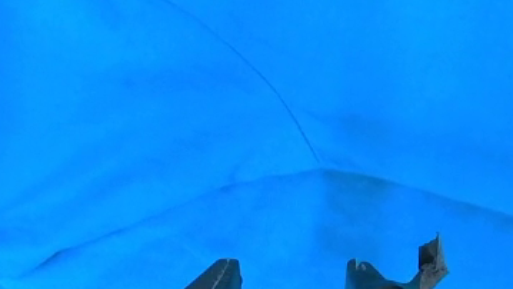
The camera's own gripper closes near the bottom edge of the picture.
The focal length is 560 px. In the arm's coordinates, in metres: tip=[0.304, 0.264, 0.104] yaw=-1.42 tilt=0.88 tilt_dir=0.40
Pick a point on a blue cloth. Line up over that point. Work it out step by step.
Blue cloth: pixel (293, 72)
Spot straight below the gripper: (355, 248)
Error right in the picture ≈ -0.024 m
Error up in the picture ≈ 0.072 m
Picture right, in the arm's axes = (cos(yaw), sin(yaw)) = (cos(-1.42), sin(-1.42)) = (0.150, -0.989)
Picture up, in the arm's axes = (-sin(yaw), cos(yaw)) = (0.989, 0.150)
Move = error right × picture right + error up × picture up = -0.024 × (0.150, -0.989) + 0.072 × (0.989, 0.150) = (0.068, 0.035) m
New position = tip + move = (0.304, 0.264) + (0.068, 0.035) = (0.372, 0.299) m
Distance to move = √(0.068² + 0.035²) = 0.076 m
Lined up already (within 0.02 m)? 0.076 ≥ 0.02, so no
